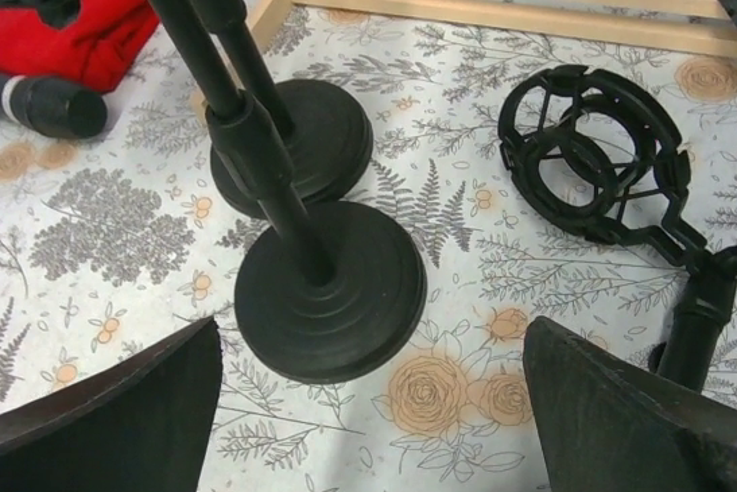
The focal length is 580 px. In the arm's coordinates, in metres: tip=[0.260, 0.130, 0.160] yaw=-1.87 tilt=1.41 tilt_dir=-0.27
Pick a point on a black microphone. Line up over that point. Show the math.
Black microphone: at (49, 104)
Spot straight below the gripper: (439, 458)
Gap right in the picture ≈ -0.254 m
Gap up in the picture ≈ 0.239 m
Picture right, in the arm's axes = (cos(yaw), sin(yaw)) = (cos(-1.87), sin(-1.87)) = (-0.295, -0.956)
Picture up, in the arm's axes = (-sin(yaw), cos(yaw)) = (0.956, -0.295)
Move = gap right × picture right + gap up × picture up = -0.254 × (-0.295, -0.956) + 0.239 × (0.956, -0.295) = (0.303, 0.172) m
New position = tip + move = (0.260, 0.130) + (0.303, 0.172) = (0.563, 0.302) m
Length of the move = √(0.303² + 0.172²) = 0.348 m
Already lined up (within 0.02 m)? 0.348 ≥ 0.02, so no
